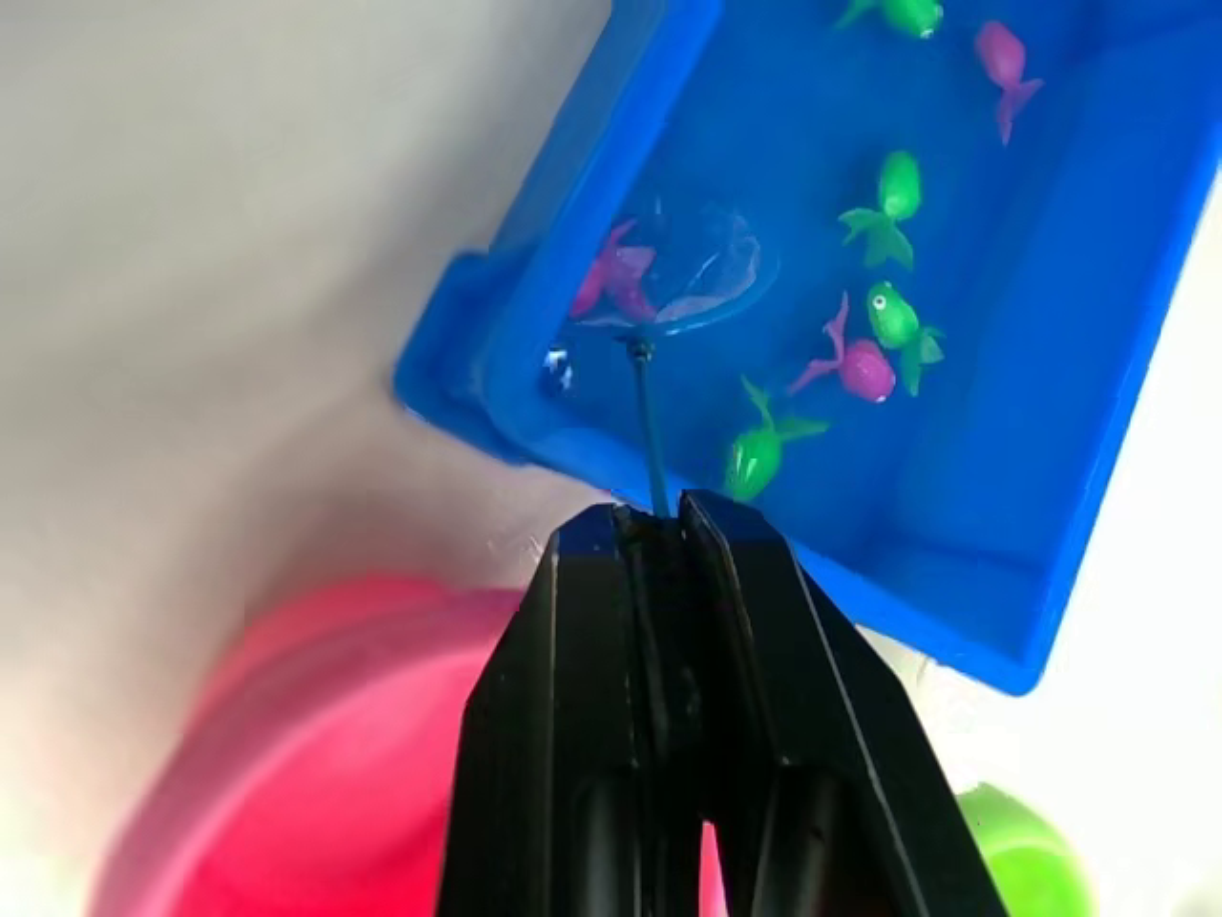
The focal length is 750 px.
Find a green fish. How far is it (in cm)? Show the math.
Position in the image: (902, 172)
Edge pixels: (872, 266), (887, 159)
Size in the image = √((887 - 872)² + (266 - 159)²) = 108 px
Real size ≈ 3.5 cm
Distance from the camera = focal length × real size / size in the image = 750 × 3.5 / 108 = 24.3 cm
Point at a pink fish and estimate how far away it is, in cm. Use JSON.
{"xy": [1003, 56], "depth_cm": 26.3}
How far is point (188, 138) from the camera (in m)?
0.171
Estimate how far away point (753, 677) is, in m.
0.060
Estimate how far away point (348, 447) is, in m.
0.187
